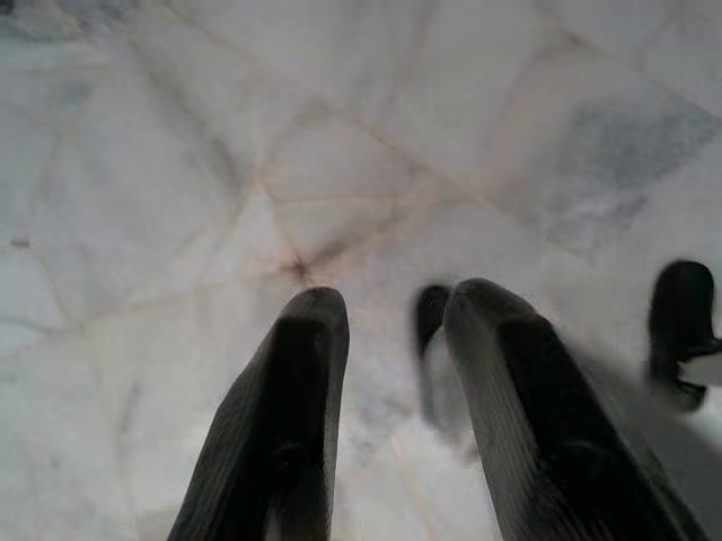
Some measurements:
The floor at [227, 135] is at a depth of 67.7 centimeters.
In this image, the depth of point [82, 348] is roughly 71.2 centimeters.
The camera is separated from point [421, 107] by 64.4 centimeters.
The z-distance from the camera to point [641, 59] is 60.9 centimeters.
